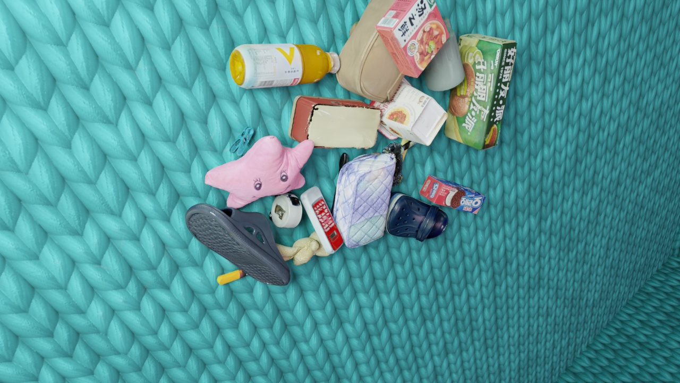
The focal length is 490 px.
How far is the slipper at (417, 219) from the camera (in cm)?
118.1
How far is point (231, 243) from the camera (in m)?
0.848
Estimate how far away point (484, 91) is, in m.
1.067
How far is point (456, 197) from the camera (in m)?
1.224
